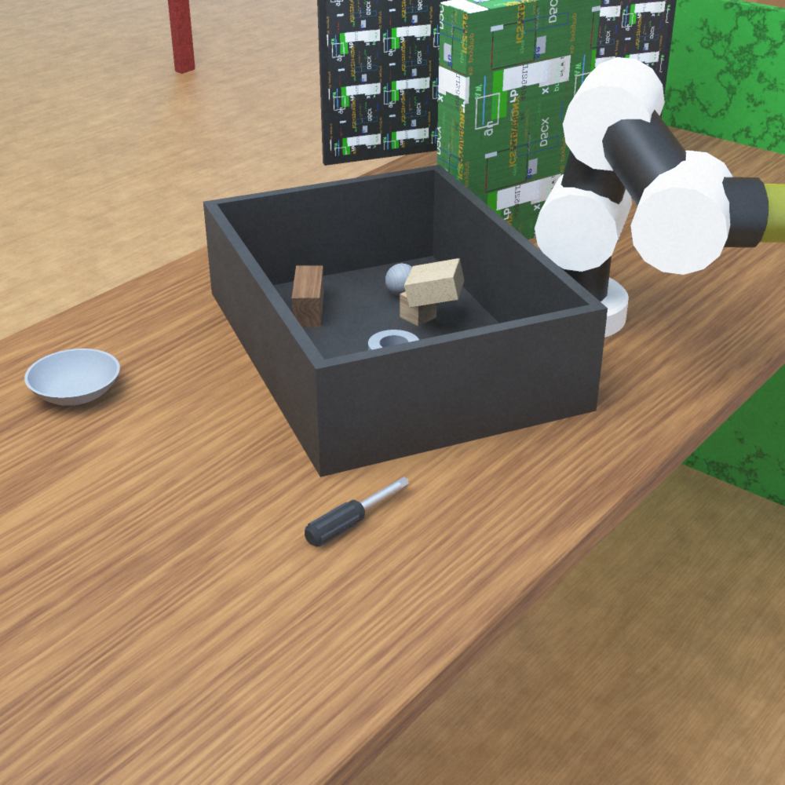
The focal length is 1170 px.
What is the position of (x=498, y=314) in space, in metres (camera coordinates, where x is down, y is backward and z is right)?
(-0.090, -1.346, 0.122)

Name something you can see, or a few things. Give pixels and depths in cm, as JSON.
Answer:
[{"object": "box", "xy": [434, 282], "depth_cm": 128.6}]

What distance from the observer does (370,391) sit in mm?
1078

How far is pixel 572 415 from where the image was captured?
3.914 feet

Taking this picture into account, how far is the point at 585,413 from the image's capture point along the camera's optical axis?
3.931ft

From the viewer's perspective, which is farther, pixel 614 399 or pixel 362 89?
pixel 362 89

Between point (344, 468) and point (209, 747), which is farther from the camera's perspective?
point (344, 468)

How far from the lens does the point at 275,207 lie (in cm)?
137.9

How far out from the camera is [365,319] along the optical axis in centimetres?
135.9

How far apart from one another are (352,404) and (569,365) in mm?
229

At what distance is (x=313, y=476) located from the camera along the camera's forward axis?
1.109 m

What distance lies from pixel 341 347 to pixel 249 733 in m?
0.547

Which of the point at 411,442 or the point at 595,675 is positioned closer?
the point at 411,442

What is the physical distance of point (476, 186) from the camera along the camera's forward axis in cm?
145.2

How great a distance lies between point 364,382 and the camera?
1.071m

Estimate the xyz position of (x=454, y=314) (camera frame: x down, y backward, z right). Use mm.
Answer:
(-91, -1369, 72)

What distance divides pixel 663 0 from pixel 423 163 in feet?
1.352

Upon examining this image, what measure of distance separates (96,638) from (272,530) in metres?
0.186
